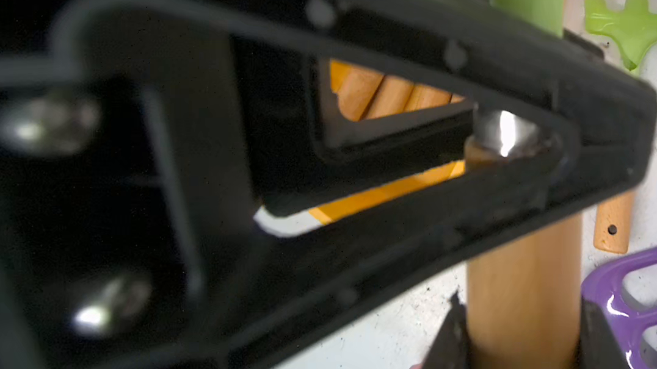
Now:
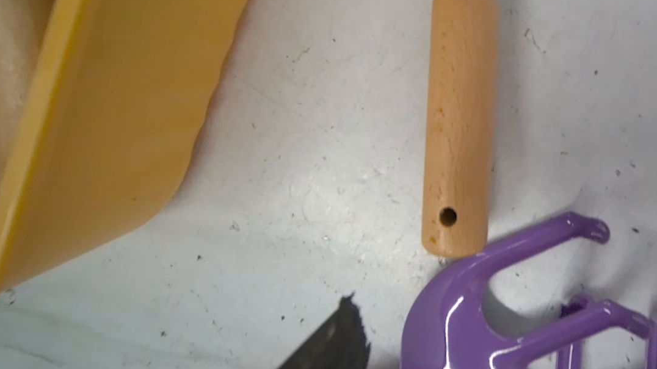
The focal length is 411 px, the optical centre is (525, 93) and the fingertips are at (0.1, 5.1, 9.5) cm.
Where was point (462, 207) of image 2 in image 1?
[619, 225]
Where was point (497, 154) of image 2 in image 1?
[633, 205]
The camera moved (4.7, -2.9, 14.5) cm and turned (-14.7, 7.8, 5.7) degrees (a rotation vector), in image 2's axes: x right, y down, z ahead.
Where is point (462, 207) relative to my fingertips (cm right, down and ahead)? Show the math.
In image 1: (619, 225)
Lens distortion: small
Without the rotation = (619, 225) rotated by (14.7, -7.8, -5.7) degrees = (565, 107)
Shift in x = 565 - 462 = 103 px
Pixels from centre = 565 - 525 = 40 px
Depth = (focal length · move right - pixels from centre · move ahead) / shift = (411 · 4.7 - 40 · 14.5) / 103 = (1931.7 - 580) / 103 = 1351.7 / 103 = 13.1 cm
Right of the camera ≈ -2.0 cm
Down from the camera ≈ 3.4 cm
Offset = (right, down, depth) - fingertips = (-2.0, 3.4, 13.1) - (0.1, 5.1, 9.5) = (-2.1, -1.7, 3.6) cm
Would closing now pinch that exact spot? no
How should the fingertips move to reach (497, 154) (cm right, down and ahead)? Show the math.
In image 1: (633, 205)
Lens distortion: small
Without the rotation = (633, 205) rotated by (14.7, -7.8, -5.7) degrees = (577, 88)
Shift in x = 577 - 497 = 80 px
Pixels from centre = 577 - 525 = 52 px
Depth = (focal length · move right - pixels from centre · move ahead) / shift = (411 · 4.7 - 52 · 14.5) / 80 = (1931.7 - 754) / 80 = 1177.7 / 80 = 14.7 cm
Right of the camera = (x - centre x) · depth / focal length = (497 - 525) · 14.7 / 411 = -1.0 cm
Down from the camera = (y - centre y) · depth / focal length = (154 - 93) · 14.7 / 411 = 2.2 cm
Offset = (right, down, depth) - fingertips = (-1.0, 2.2, 14.7) - (0.1, 5.1, 9.5) = (-1.1, -2.9, 5.2) cm
Would closing now pinch that exact spot? no
